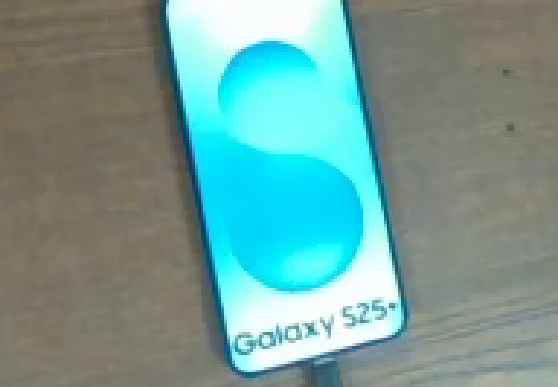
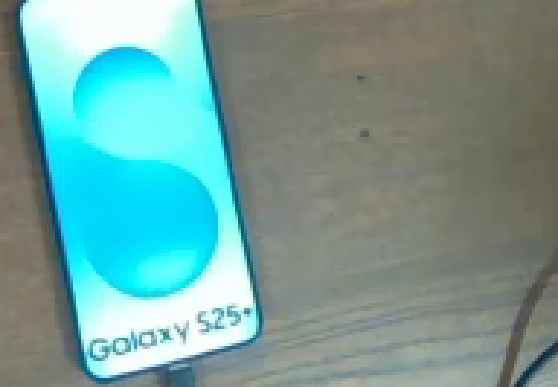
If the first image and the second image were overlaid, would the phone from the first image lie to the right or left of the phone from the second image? Right.
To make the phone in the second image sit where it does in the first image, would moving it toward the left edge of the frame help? No.
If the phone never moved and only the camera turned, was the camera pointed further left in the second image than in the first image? No.
